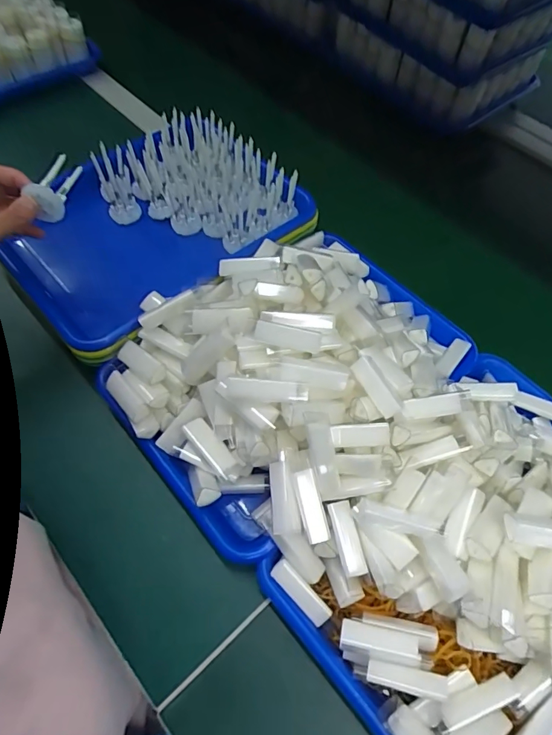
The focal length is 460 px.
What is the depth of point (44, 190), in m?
0.43
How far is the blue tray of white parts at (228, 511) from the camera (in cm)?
43.8
